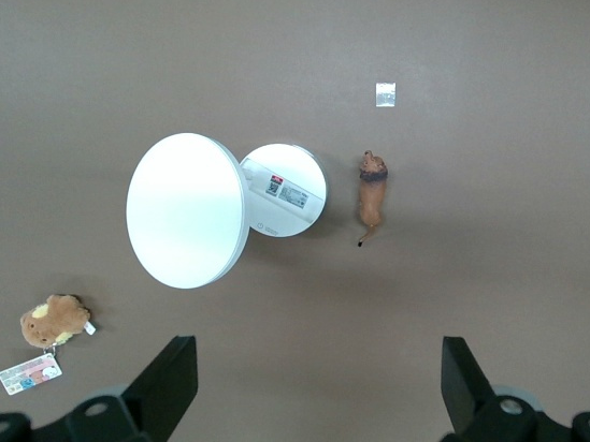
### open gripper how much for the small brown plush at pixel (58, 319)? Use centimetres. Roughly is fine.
Approximately 6 cm.

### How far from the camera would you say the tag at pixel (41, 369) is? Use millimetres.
Approximately 595 mm.

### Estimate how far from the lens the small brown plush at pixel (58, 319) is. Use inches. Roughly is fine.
Approximately 22 in.

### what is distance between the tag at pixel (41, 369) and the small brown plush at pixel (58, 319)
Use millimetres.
Approximately 105 mm.

